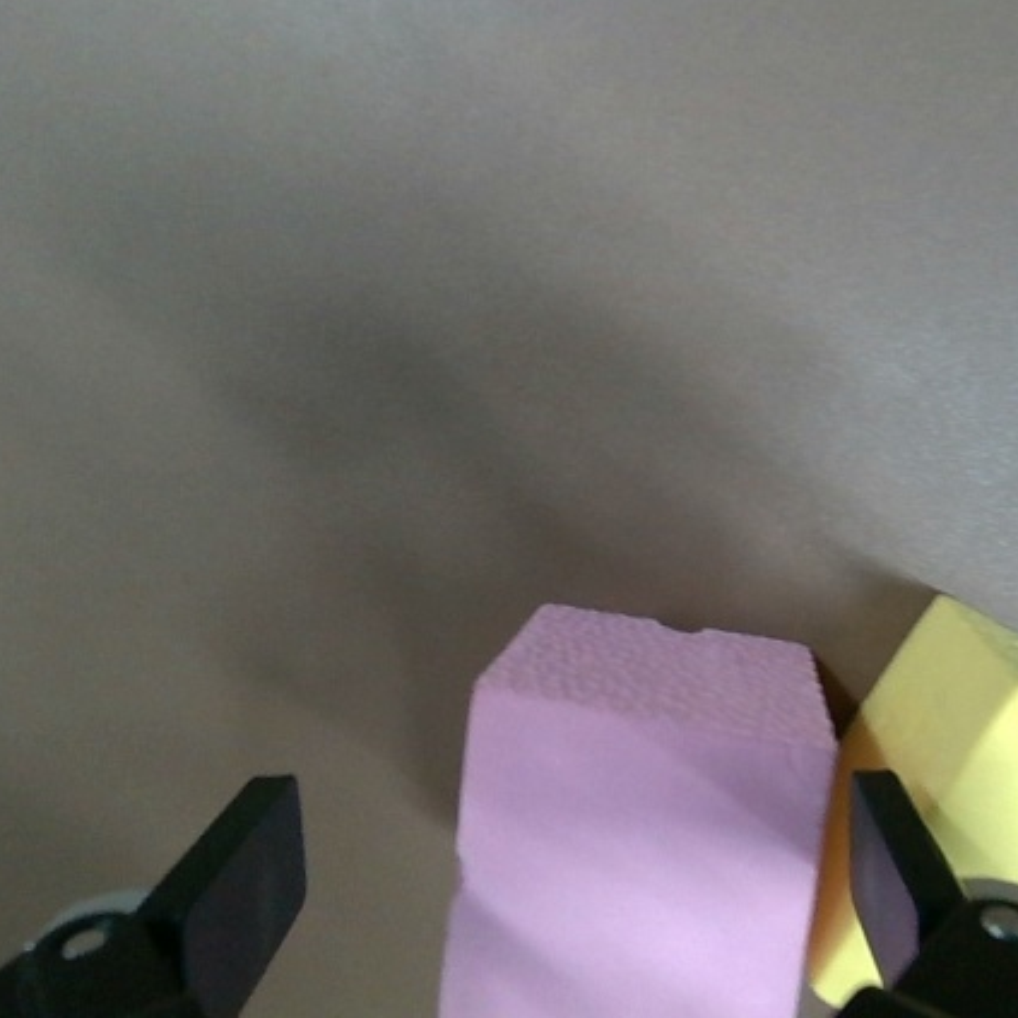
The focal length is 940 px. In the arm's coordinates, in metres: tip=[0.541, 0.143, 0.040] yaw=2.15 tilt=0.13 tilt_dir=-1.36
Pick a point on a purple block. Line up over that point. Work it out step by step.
Purple block: at (646, 783)
Spot straight below the gripper: (577, 783)
Error right in the picture ≈ 0.013 m
Error up in the picture ≈ 0.007 m
Picture right, in the arm's axes = (cos(yaw), sin(yaw)) = (cos(2.15), sin(2.15)) = (-0.547, 0.837)
Picture up, in the arm's axes = (-sin(yaw), cos(yaw)) = (-0.837, -0.547)
Move = error right × picture right + error up × picture up = 0.013 × (-0.547, 0.837) + 0.007 × (-0.837, -0.547) = (-0.013, 0.007) m
Goal = tip + move = (0.541, 0.143) + (-0.013, 0.007) = (0.528, 0.150) m
Length of the move = √((-0.013)² + 0.007²) = 0.015 m
Lined up before moving (within 0.02 m)? 0.015 < 0.02, so yes
